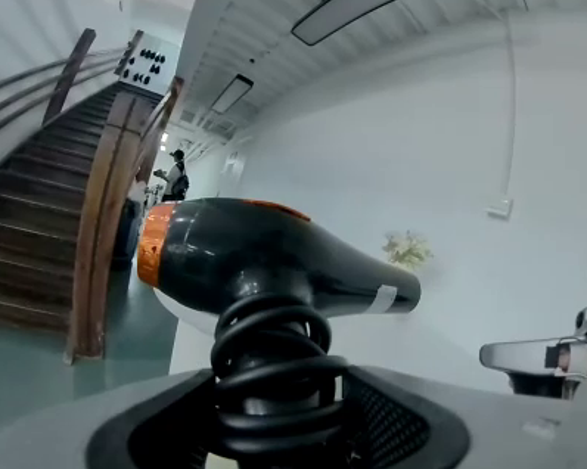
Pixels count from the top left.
**Tell me how far into the scene pixel (404, 78) sits, measured from the camera. Answer in feet.**
4.2 feet.

**Is pixel (362, 247) further away from the camera than pixel (219, 260)?**
Yep.

**Which is nearest the camera out of pixel (154, 373) and pixel (286, 117)?**
Pixel (154, 373).

**For pixel (295, 71) and pixel (372, 210), how much farther from the camera is the first (feet)?**
3.1 feet.

